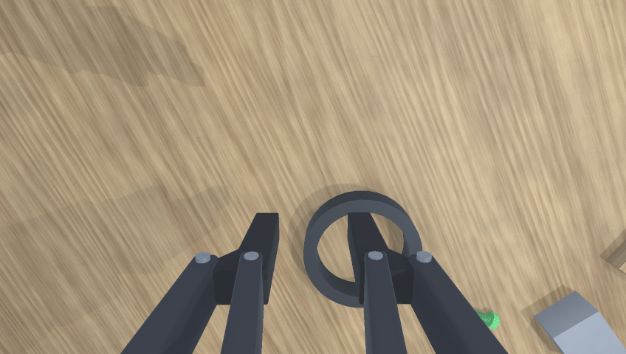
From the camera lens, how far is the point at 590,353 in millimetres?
339

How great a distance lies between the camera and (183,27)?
308 millimetres

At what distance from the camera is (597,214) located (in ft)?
1.11

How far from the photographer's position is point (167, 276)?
365mm

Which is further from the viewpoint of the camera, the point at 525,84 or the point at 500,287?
the point at 500,287

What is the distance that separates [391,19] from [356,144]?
0.10 meters

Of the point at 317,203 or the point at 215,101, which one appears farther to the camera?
the point at 317,203

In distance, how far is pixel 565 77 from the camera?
31.1 centimetres

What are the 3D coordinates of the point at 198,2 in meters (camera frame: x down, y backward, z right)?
(-0.132, -0.303, -0.086)

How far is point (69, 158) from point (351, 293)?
0.26m

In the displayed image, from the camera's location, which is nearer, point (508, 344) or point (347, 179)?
point (347, 179)

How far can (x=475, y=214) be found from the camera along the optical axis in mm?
342

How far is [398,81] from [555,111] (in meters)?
0.13

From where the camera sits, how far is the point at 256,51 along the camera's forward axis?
0.31 m

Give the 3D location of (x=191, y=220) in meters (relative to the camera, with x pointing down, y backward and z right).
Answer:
(0.038, -0.350, -0.106)

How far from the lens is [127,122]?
32.9 cm

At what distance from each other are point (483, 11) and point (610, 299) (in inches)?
11.00
